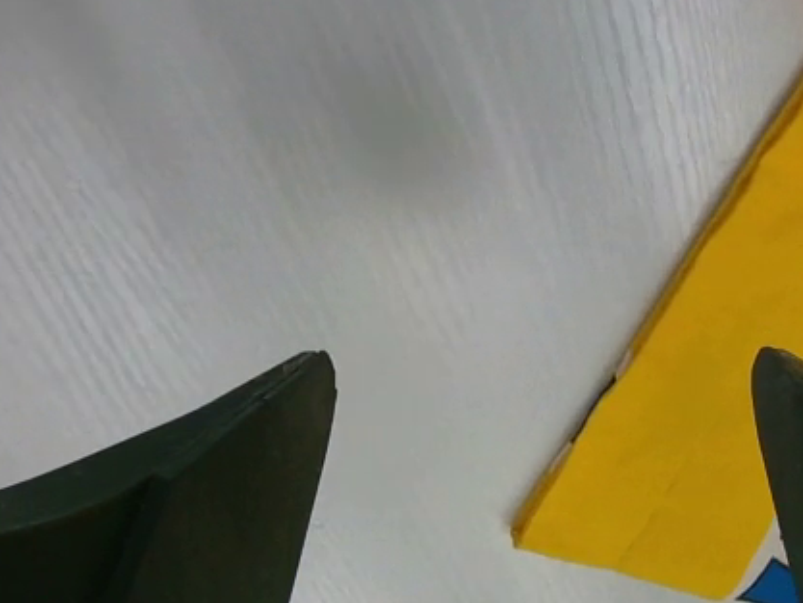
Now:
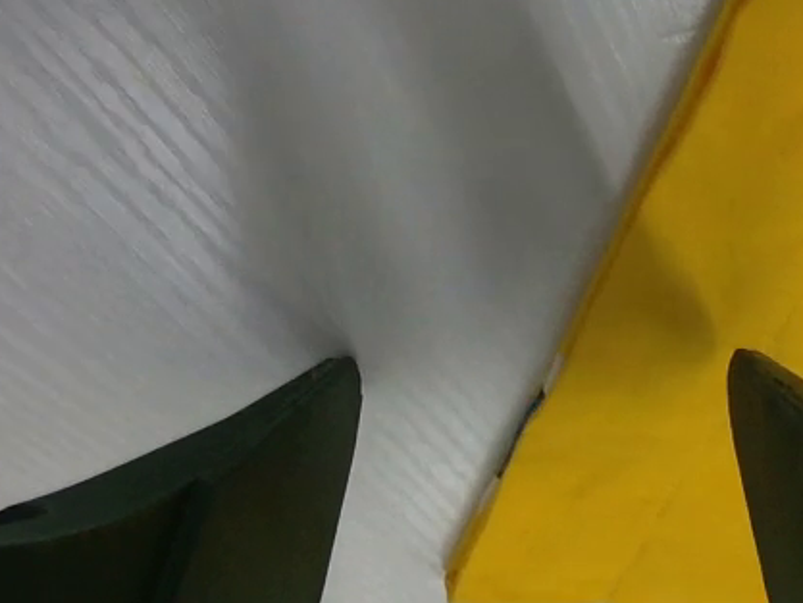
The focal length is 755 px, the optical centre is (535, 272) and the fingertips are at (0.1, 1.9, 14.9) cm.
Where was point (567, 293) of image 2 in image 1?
[639, 308]
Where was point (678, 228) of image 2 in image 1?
[714, 279]
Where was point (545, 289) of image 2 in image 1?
[618, 303]
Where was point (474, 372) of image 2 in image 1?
[562, 357]
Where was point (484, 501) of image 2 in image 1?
[556, 462]
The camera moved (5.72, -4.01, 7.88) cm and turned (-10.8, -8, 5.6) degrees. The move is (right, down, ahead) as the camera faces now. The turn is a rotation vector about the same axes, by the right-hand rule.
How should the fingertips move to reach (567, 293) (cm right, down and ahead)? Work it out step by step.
Match in image 1: (639, 308)
Lens distortion: small
With the camera's turn undone = (639, 308) rotated by (10.8, 8, -5.6) degrees = (747, 148)
Parallax in x = 747 - 567 = 180 px
Pixels from centre = 747 - 535 = 212 px
Depth = (focal length × move right - pixels from centre × move ahead) / parallax = (755 × 5.72 - 212 × 7.88) / 180 = (4318.6 - 1670.56) / 180 = 2648.04 / 180 = 14.7 cm
Right of the camera = (x - centre x) × depth / focal length = (567 - 535) × 14.7 / 755 = 0.6 cm
Down from the camera = (y - centre y) × depth / focal length = (293 - 272) × 14.7 / 755 = 0.4 cm
From the fingertips = (right, down, depth) - fingertips = (0.6, 0.4, 14.7) - (0.1, 1.9, 14.9) = (0.5, -1.5, -0.2) cm
Between the fingers? maybe
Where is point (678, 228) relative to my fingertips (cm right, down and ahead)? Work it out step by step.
Match in image 1: (714, 279)
Lens distortion: small
With the camera's turn undone = (714, 279) rotated by (10.8, 8, -5.6) degrees = (827, 108)
Parallax in x = 827 - 678 = 149 px
Pixels from centre = 827 - 535 = 292 px
Depth = (focal length × move right - pixels from centre × move ahead) / parallax = (755 × 5.72 - 292 × 7.88) / 149 = (4318.6 - 2300.96) / 149 = 2017.64 / 149 = 13.5 cm
Right of the camera = (x - centre x) × depth / focal length = (678 - 535) × 13.5 / 755 = 2.6 cm
Down from the camera = (y - centre y) × depth / focal length = (228 - 272) × 13.5 / 755 = -0.8 cm
From the fingertips = (right, down, depth) - fingertips = (2.6, -0.8, 13.5) - (0.1, 1.9, 14.9) = (2.5, -2.7, -1.4) cm
Between the fingers? no
